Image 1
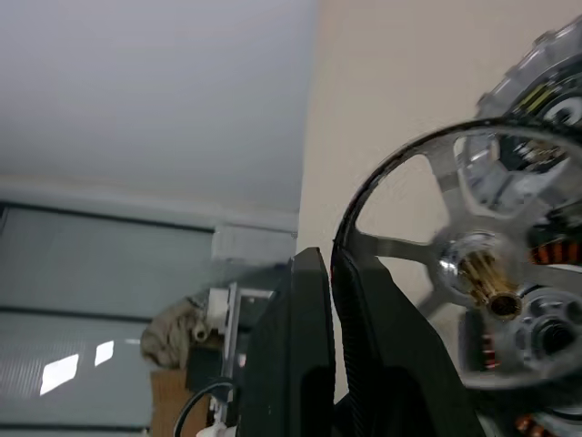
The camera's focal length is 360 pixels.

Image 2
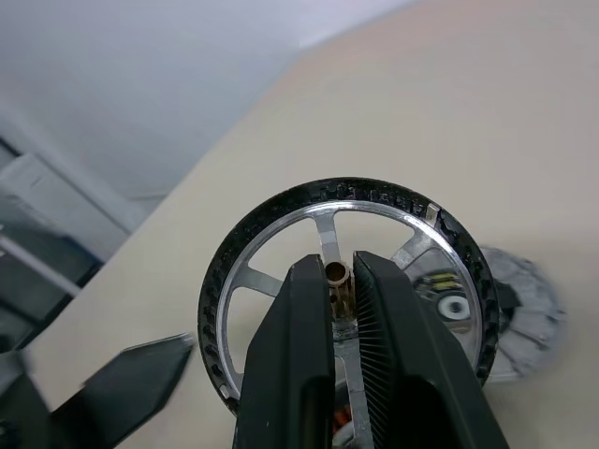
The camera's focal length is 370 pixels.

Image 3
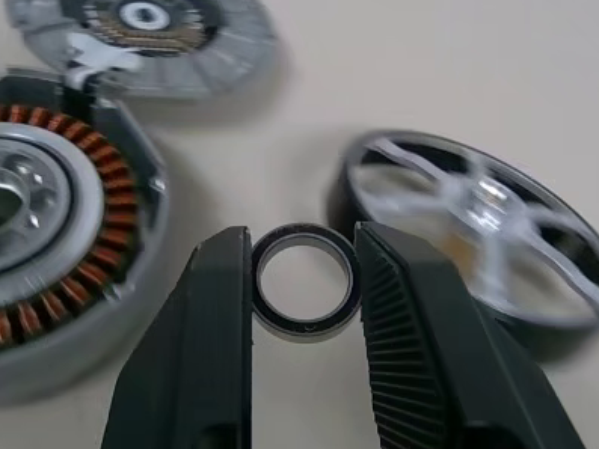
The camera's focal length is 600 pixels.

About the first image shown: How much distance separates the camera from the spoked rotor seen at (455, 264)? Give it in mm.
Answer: About 98 millimeters
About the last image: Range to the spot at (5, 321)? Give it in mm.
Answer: About 126 millimeters
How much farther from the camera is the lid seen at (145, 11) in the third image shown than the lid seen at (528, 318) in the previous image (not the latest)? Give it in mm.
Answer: 37 millimeters
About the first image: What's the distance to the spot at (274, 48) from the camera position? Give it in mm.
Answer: About 857 millimeters
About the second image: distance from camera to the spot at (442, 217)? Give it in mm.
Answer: About 104 millimeters
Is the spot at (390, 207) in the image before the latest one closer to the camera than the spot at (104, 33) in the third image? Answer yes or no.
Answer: Yes
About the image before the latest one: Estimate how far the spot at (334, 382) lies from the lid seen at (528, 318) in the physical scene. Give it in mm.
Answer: About 140 millimeters
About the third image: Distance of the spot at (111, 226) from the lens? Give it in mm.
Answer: About 147 millimeters
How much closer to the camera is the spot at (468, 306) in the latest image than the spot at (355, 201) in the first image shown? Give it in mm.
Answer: 22 millimeters
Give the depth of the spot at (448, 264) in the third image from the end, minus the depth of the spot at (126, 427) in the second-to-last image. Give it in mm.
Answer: -46 millimeters
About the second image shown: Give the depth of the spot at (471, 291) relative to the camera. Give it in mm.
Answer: About 101 millimeters
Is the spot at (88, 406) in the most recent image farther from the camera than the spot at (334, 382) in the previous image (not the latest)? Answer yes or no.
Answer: Yes
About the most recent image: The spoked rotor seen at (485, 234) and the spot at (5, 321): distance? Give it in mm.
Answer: About 123 millimeters
